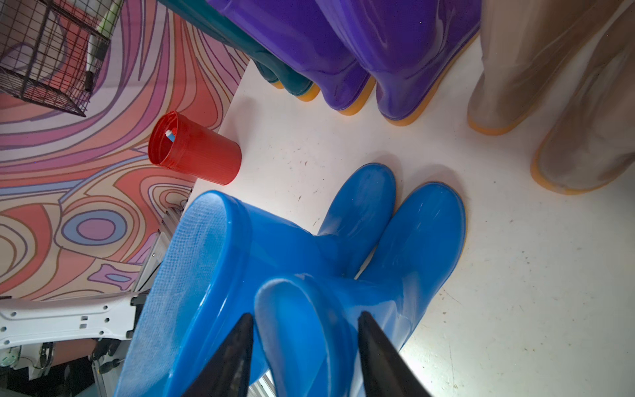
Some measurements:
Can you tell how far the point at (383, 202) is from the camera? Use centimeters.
Maybe 31.2 cm.
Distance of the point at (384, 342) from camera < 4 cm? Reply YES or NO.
NO
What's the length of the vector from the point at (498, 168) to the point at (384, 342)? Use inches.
That's roughly 12.0 in.
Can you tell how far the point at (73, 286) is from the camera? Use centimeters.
Roughly 56.6 cm.
